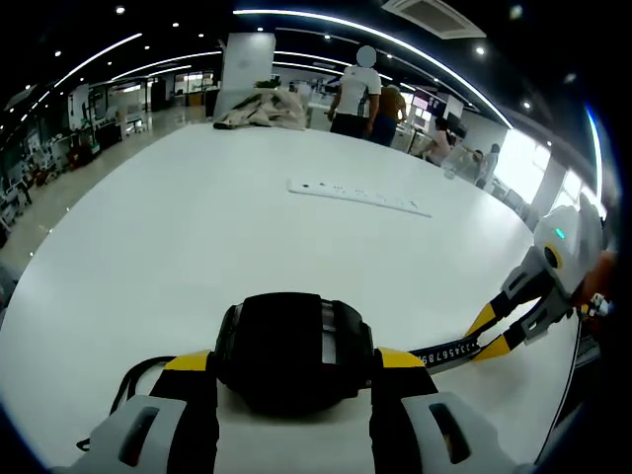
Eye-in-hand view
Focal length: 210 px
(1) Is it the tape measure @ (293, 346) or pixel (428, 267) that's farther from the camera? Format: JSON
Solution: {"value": "pixel (428, 267)"}
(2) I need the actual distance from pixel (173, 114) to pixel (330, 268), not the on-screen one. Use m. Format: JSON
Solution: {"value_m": 6.162}
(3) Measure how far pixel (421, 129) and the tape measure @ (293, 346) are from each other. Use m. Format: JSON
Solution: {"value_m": 4.012}
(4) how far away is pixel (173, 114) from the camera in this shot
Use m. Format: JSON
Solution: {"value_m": 3.838}
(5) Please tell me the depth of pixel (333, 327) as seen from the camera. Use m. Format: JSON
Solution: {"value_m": 0.080}
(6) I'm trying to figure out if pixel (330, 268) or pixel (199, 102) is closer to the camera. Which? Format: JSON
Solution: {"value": "pixel (330, 268)"}
